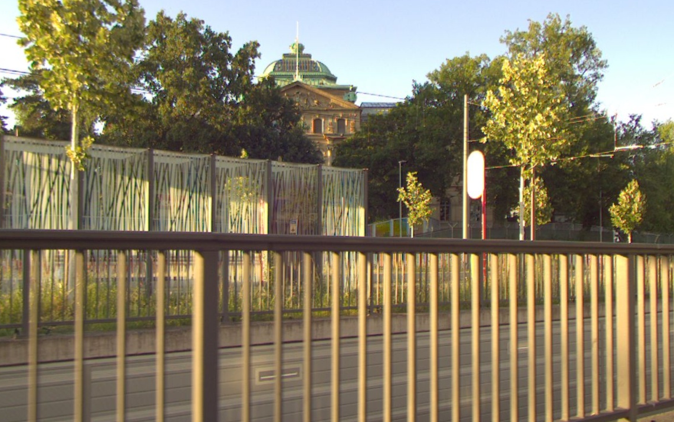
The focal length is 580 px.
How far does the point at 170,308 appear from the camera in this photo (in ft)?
25.5

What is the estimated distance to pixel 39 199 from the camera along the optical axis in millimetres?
8953

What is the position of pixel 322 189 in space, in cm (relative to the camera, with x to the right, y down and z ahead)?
(-33, -43, 1221)

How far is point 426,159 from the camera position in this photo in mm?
61680

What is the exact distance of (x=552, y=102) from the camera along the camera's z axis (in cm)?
1388

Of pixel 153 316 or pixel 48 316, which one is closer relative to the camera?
pixel 48 316

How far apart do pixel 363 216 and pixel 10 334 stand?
8.05 meters

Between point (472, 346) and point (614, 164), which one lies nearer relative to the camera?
point (472, 346)

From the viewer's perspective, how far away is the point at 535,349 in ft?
36.1

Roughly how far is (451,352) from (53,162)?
7.17m

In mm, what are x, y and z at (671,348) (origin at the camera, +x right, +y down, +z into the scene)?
(1981, 792, 3636)

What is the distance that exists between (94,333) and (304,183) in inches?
250

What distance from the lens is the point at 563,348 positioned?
1131 cm

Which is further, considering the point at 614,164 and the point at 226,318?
the point at 614,164

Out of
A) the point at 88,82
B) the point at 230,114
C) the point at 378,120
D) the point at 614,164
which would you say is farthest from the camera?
the point at 378,120

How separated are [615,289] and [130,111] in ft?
23.5

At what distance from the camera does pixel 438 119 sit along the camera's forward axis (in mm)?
56543

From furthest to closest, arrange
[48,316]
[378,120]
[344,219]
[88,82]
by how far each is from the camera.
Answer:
[378,120], [344,219], [88,82], [48,316]

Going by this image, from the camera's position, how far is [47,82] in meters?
7.80

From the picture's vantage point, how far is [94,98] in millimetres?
8297

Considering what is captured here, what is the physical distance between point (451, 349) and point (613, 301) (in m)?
6.68

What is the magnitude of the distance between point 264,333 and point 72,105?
4.13 metres

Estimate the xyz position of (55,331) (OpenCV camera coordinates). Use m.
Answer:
(-3.19, 1.31, 6.26)
